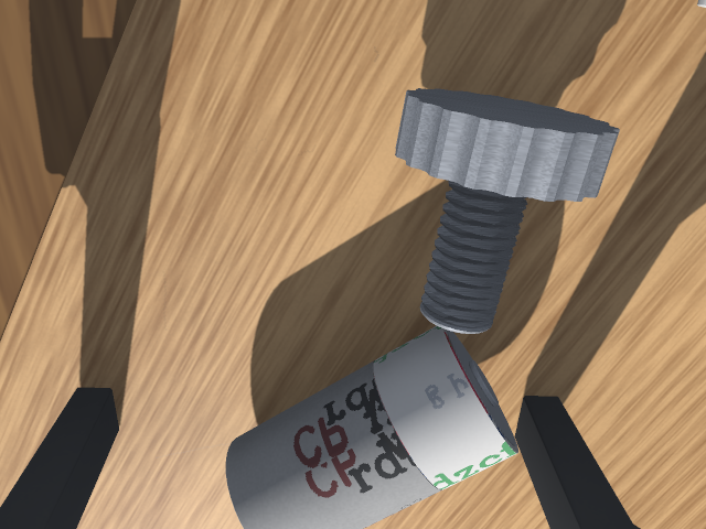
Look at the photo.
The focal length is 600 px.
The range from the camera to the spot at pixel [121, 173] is 132 mm.
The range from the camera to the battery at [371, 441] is 129 mm.
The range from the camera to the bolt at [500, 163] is 99 mm.
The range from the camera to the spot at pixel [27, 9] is 119 mm.
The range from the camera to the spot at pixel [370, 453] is 129 mm.
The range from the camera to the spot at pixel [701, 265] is 149 mm.
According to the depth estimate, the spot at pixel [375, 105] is 130 mm from the camera.
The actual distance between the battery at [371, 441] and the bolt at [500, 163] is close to 65 mm.
